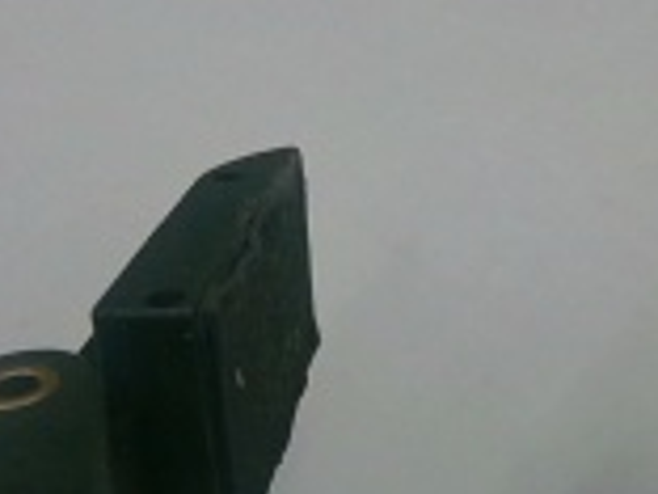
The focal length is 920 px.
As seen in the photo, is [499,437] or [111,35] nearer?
[499,437]

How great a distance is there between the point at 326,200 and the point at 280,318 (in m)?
0.11

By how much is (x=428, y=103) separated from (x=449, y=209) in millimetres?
38

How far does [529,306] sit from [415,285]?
2.3cm

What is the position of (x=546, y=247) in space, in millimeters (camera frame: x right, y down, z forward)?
(45, 0, 186)

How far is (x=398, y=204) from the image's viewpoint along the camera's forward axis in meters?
0.20

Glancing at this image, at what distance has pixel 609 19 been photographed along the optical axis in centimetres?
24.0

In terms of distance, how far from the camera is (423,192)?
0.663 feet

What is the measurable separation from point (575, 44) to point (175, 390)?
0.18 m

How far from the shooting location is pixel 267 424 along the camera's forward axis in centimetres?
9.2

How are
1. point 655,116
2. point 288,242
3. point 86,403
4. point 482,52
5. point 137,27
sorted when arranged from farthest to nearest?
point 137,27 → point 482,52 → point 655,116 → point 288,242 → point 86,403

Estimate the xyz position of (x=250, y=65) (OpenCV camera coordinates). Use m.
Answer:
(-0.019, -0.047, 0.243)

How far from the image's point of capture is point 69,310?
0.19 m

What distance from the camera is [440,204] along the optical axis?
19.9 cm

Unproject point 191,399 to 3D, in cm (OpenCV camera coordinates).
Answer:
(-1.1, 1.3, 8.0)

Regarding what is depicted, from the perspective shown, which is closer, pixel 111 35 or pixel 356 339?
pixel 356 339

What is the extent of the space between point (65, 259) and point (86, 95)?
2.27 inches

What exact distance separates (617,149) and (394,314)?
0.225ft

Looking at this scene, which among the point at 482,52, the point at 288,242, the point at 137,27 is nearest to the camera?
the point at 288,242

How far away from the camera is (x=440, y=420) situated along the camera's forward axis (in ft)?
0.53

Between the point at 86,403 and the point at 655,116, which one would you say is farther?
the point at 655,116

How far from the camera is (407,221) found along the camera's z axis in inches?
7.74

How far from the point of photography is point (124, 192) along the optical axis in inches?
8.44
